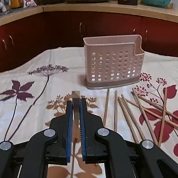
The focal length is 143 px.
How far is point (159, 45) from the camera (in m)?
0.741
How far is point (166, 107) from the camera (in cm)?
33.3
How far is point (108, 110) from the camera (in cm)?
35.7
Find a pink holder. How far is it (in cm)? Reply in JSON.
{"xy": [112, 61], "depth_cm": 38.8}
